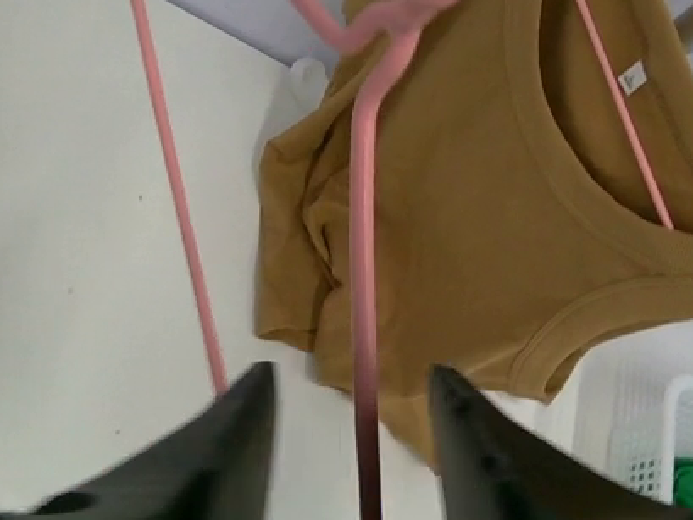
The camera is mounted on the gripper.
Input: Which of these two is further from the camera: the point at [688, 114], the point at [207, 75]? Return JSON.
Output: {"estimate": "point at [207, 75]"}
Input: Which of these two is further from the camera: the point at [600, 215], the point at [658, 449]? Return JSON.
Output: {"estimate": "point at [658, 449]"}
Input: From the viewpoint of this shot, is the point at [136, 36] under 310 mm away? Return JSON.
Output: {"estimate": false}
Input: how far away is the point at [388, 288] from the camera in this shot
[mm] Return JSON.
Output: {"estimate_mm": 543}
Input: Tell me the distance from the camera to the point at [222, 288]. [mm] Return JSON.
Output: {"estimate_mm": 536}
